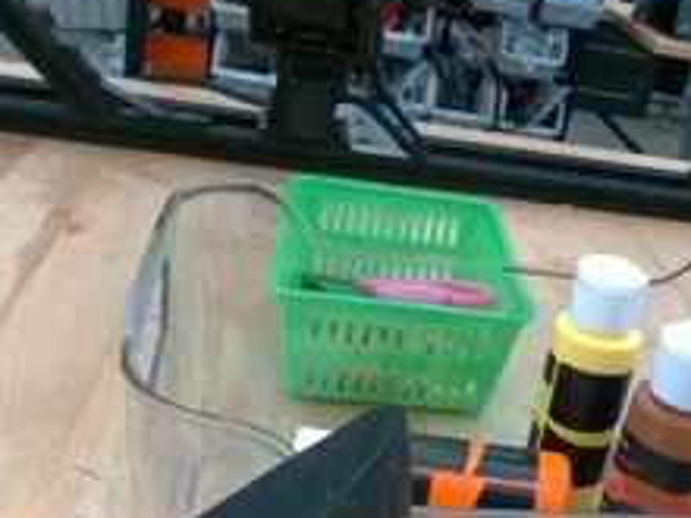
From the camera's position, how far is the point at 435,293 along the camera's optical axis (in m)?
0.486

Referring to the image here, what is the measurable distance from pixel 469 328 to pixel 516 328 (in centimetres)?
2.0

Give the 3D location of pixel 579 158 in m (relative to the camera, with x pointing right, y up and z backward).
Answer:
(0.196, 0.084, -0.832)

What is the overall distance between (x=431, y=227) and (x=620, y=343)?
21.6 cm

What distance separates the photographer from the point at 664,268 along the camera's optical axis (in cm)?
67.0

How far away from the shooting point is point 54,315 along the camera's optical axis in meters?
0.506

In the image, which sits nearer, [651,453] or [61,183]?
[651,453]

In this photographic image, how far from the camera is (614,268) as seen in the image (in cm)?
36.7

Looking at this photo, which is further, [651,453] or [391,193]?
[391,193]

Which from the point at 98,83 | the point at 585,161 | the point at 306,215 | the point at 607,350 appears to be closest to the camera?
the point at 607,350

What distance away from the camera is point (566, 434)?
37.4 centimetres

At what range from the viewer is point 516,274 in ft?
1.560

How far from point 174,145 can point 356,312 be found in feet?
1.152

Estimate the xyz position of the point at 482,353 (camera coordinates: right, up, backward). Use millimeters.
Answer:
(60, -41, -439)

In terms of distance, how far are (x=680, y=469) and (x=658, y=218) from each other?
478 millimetres

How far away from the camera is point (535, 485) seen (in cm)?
35.6

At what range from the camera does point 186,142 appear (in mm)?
744

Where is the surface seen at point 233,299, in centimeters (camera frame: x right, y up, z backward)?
(-5.5, -2.1, -54.2)

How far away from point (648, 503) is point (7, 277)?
0.341 m

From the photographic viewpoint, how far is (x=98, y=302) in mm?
521

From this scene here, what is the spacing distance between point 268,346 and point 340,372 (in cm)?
6.2

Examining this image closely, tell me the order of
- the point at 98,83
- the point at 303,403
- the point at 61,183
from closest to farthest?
the point at 303,403 → the point at 61,183 → the point at 98,83

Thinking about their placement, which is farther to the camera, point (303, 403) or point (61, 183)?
point (61, 183)
